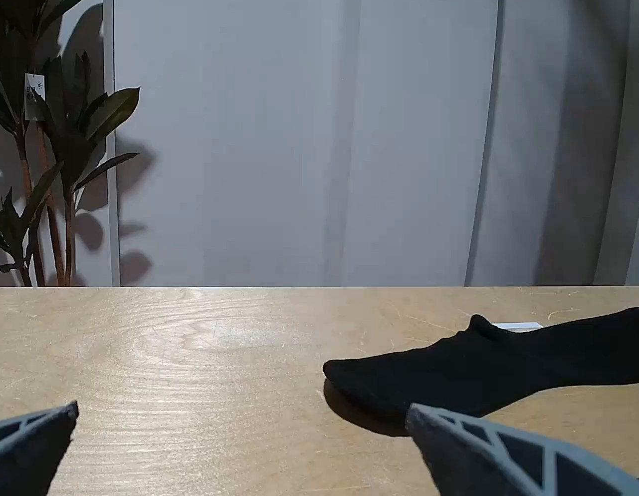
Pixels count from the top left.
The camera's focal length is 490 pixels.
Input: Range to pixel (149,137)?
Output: 5.5 feet.
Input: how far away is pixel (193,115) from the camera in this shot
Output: 5.5 feet.
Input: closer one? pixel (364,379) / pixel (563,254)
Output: Pixel (364,379).
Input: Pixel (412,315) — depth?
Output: 1.4 feet.
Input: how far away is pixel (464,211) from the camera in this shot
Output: 6.0 feet.
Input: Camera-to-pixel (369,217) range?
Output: 5.7 feet.
